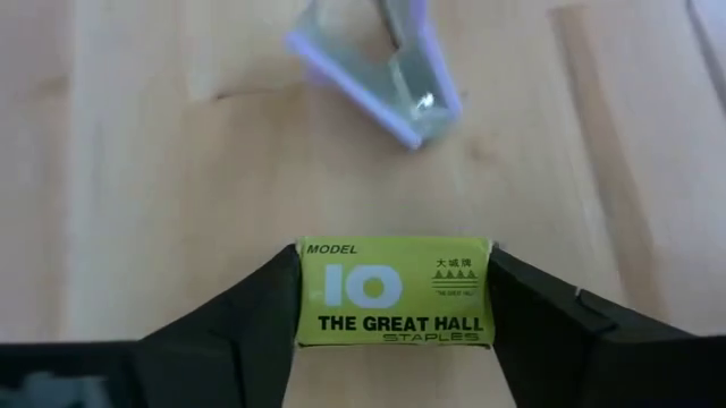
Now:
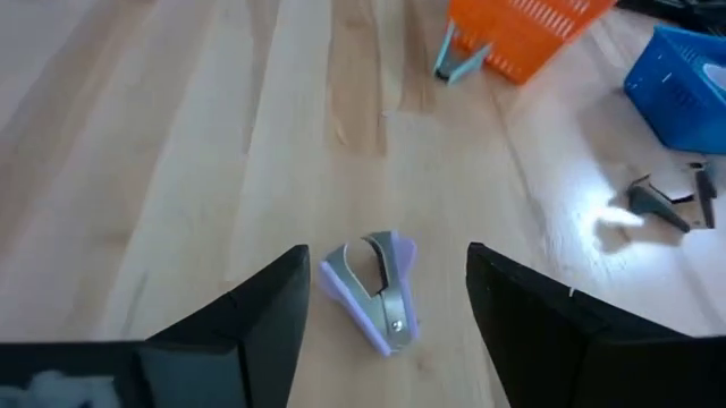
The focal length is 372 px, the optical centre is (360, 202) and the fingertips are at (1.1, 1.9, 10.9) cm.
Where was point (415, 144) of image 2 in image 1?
out of view
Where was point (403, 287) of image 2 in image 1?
[426, 43]
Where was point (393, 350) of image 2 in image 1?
[426, 137]
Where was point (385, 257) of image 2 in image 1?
[389, 3]
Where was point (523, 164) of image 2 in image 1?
out of view
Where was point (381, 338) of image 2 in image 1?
[404, 123]
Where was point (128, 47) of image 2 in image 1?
out of view
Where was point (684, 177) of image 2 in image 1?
out of view
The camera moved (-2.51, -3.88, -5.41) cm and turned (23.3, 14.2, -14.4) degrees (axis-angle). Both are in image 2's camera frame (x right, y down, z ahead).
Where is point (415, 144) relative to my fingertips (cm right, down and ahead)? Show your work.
Match in image 1: out of view, so can't triangulate
Depth ~ 25.9 cm
Right of the camera = (x - centre x) * depth / focal length = (415 - 360) * 25.9 / 372 = 3.8 cm
Down from the camera = (y - centre y) * depth / focal length = (144 - 202) * 25.9 / 372 = -4.0 cm
From the fingertips = (right, down, depth) - fingertips = (3.8, -4.0, 25.9) - (1.1, 1.9, 10.9) = (2.7, -5.9, 15.0) cm
If I closed now, would that point be between the fingertips? no
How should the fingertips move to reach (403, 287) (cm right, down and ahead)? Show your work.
Match in image 1: (426, 43)
Lens distortion: small
Corrected for the turn = (426, 43) rotated by (-23.3, -14.2, 14.4) degrees = (347, 212)
Shift in y = 212 - 287 = -75 px
Pixels from centre = 212 - 202 = 10 px
Depth = (focal length * move down - pixels from centre * move ahead) / shift = (372 * (-3.88) - 10 * (-5.41)) / (-75) = (-1443.36 - (-54.1)) / (-75) = -1389.26 / (-75) = 18.5 cm
Right of the camera = (x - centre x) * depth / focal length = (403 - 360) * 18.5 / 372 = 2.1 cm
Down from the camera = (y - centre y) * depth / focal length = (287 - 202) * 18.5 / 372 = 4.2 cm
From the fingertips = (right, down, depth) - fingertips = (2.1, 4.2, 18.5) - (1.1, 1.9, 10.9) = (1.0, 2.3, 7.6) cm
If I closed now, would that point be between the fingertips? no
